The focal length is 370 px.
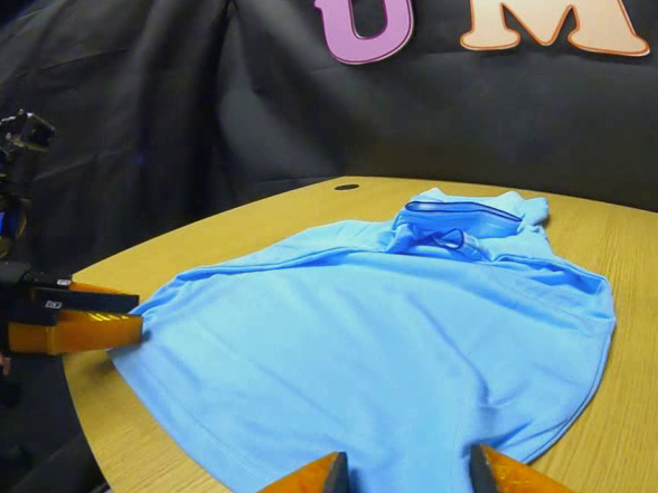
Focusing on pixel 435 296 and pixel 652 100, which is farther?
pixel 652 100

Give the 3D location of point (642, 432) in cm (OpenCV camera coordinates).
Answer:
(15.7, 10.2, 10.4)

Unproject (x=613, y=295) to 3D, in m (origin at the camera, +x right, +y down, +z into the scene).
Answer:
(0.241, 0.038, 0.232)

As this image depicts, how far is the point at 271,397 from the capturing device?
0.192 meters

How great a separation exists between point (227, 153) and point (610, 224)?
964mm

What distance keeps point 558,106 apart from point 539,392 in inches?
24.19

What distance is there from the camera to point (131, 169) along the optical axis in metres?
0.777

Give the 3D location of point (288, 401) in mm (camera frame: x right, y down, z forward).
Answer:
(-27, 98, 186)

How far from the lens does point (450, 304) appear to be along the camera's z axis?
0.842 feet

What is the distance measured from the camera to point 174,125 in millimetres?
856

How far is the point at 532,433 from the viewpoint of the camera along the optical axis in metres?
0.130

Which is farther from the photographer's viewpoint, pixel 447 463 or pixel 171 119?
pixel 171 119

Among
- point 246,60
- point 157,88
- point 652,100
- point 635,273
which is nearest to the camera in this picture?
point 635,273

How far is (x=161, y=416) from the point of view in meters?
0.186

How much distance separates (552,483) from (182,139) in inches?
40.94

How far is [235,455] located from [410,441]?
0.302 ft

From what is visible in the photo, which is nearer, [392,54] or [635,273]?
[635,273]

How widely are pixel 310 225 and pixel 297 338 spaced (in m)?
0.283

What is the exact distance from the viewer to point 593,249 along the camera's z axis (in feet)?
1.068

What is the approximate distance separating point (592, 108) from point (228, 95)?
913 mm

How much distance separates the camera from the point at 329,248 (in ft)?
1.185

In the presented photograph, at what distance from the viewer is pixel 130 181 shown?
78.5cm

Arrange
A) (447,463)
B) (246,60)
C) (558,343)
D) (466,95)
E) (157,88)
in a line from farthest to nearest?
(246,60), (157,88), (466,95), (558,343), (447,463)
